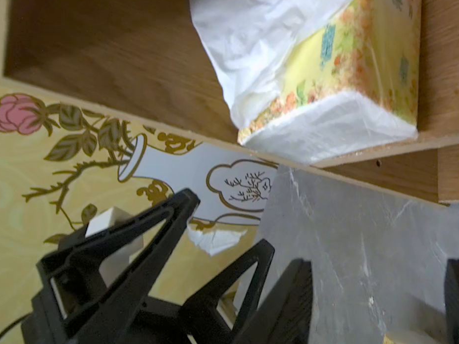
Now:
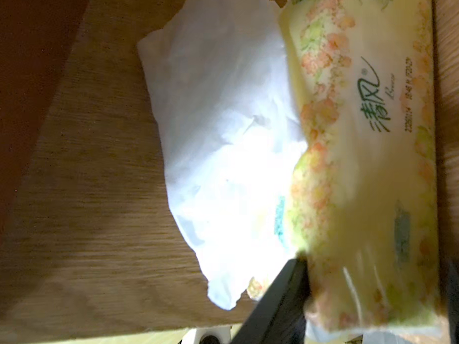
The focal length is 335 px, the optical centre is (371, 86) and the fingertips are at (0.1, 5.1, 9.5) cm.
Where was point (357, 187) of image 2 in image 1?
[385, 29]
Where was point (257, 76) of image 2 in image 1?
out of view
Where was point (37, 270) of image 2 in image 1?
[74, 41]
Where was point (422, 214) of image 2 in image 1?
[412, 66]
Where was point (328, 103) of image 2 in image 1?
out of view
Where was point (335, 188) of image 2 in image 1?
[374, 23]
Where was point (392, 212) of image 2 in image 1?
[400, 55]
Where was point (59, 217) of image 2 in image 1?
[97, 6]
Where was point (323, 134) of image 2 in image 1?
out of view
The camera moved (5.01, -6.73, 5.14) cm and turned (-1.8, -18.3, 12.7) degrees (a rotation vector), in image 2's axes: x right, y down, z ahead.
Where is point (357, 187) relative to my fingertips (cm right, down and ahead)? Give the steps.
Same point in image 1: (385, 29)
Lens distortion: small
With the camera's turn undone = (385, 29) rotated by (1.8, 18.3, -12.7) degrees = (482, 0)
Shift in y = 0 - 187 = -187 px
Pixels from centre = 0 - 86 = -86 px
Depth = (focal length · move down - pixels from centre · move ahead) / shift = (335 · (-6.73) - (-86) · 5.14) / (-187) = (-2254.55 - (-442.04)) / (-187) = -1812.51 / (-187) = 9.7 cm
Right of the camera ≈ -0.4 cm
Down from the camera ≈ 2.7 cm
Offset = (right, down, depth) - fingertips = (-0.4, 2.7, 9.7) - (0.1, 5.1, 9.5) = (-0.5, -2.4, 0.2) cm
Between the fingers? no
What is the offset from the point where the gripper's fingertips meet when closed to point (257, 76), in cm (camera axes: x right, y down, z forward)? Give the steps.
Same point in image 1: out of view, so can't triangulate
Estimated depth ≈ 12.0 cm
Right of the camera = (x - centre x) · depth / focal length = (257 - 371) · 12.0 / 335 = -4.1 cm
Down from the camera = (y - centre y) · depth / focal length = (76 - 86) · 12.0 / 335 = -0.4 cm
Offset = (right, down, depth) - fingertips = (-4.1, -0.4, 12.0) - (0.1, 5.1, 9.5) = (-4.2, -5.5, 2.5) cm
Between the fingers? no
